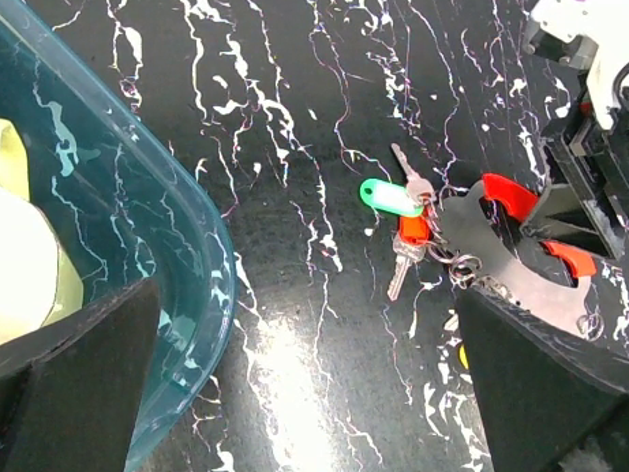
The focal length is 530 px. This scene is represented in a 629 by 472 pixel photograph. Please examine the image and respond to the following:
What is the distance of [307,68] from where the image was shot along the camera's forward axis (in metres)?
0.395

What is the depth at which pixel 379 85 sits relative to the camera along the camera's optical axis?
40.8cm

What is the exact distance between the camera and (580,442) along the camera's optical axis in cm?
8.6

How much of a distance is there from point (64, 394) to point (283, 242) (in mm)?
268

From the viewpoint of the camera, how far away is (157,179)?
26.9cm

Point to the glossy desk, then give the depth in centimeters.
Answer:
(303, 435), 34.1 centimeters

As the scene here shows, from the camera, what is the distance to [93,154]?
1.123 feet

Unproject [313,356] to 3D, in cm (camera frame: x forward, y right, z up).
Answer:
(35.3, -0.1, -7.9)

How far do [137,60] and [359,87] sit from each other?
16.2 cm

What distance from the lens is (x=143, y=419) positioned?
243 mm

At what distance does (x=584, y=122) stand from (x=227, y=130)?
0.743 feet

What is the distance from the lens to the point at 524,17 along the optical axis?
0.459m

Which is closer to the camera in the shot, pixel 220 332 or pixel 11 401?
pixel 11 401

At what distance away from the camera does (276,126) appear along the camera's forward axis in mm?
379

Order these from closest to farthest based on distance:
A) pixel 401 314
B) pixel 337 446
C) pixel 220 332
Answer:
pixel 220 332
pixel 337 446
pixel 401 314

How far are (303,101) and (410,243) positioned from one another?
12.9cm

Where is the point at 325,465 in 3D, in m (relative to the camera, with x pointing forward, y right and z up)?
(0.341, 0.007, -0.146)

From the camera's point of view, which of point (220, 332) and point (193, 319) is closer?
point (220, 332)
